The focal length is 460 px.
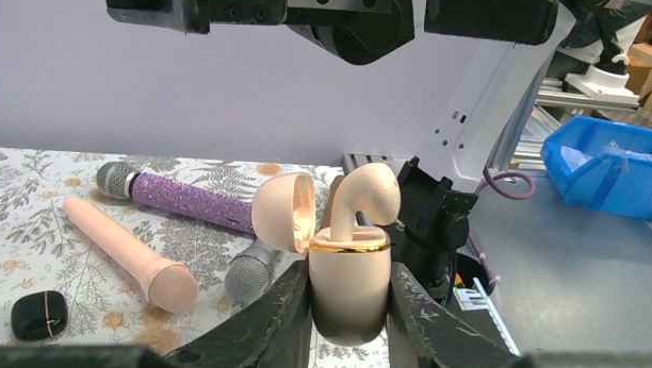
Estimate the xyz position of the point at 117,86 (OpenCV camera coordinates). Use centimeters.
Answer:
(-31.2, -14.6, 71.9)

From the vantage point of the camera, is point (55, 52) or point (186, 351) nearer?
point (186, 351)

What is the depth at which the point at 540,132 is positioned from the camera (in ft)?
3.454

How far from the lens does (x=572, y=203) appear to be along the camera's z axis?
2.526 feet

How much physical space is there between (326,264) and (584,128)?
87.5cm

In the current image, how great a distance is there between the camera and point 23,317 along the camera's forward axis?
1.404ft

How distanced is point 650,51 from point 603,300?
4087 millimetres

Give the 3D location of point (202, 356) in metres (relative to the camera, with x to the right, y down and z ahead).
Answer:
(-0.020, 0.028, 0.074)

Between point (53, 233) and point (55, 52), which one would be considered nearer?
point (53, 233)

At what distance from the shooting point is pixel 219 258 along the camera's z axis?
1.830 feet

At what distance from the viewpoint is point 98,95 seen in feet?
2.368

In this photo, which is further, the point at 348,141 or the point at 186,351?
the point at 348,141

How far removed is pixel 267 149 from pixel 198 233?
0.253m

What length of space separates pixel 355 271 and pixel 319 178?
631 millimetres

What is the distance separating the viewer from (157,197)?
60.3 cm

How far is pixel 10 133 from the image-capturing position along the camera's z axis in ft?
2.418

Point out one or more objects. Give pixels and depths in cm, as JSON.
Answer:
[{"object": "beige charging case", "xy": [349, 312], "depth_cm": 11.6}]

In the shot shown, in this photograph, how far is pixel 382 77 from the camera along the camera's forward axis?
2.510ft
